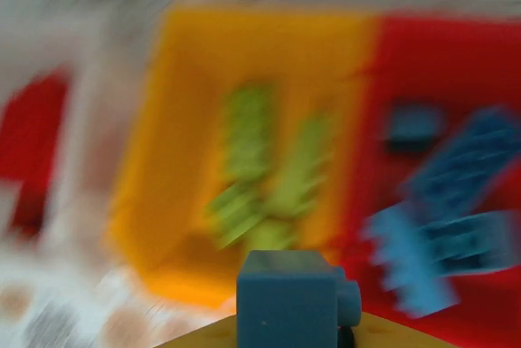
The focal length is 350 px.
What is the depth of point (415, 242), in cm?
20.0
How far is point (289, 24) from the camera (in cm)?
19.0
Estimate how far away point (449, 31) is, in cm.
17.2
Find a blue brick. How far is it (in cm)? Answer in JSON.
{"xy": [288, 332], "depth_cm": 6.6}
